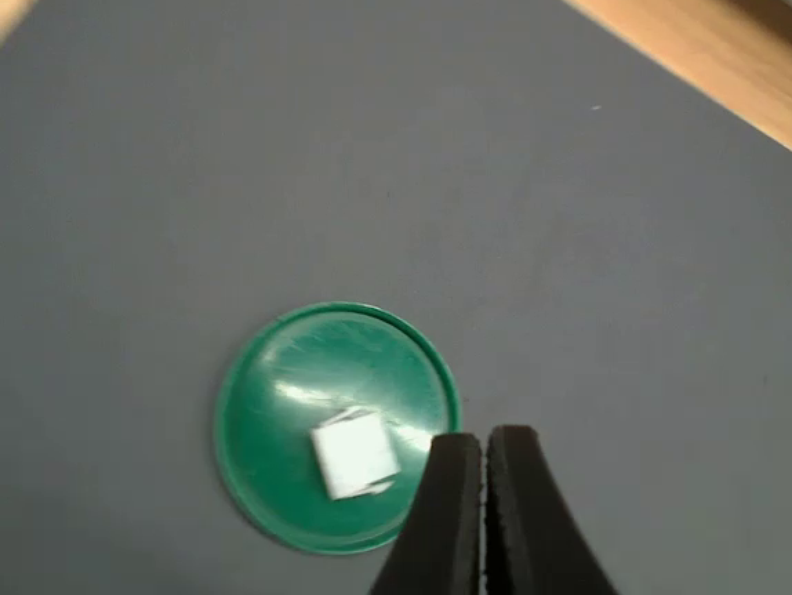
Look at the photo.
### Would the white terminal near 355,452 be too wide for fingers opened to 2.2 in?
no

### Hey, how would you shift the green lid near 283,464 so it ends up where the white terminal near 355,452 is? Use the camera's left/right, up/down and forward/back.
right: 0.9 in, then up: 0.1 in, then forward: 0.2 in

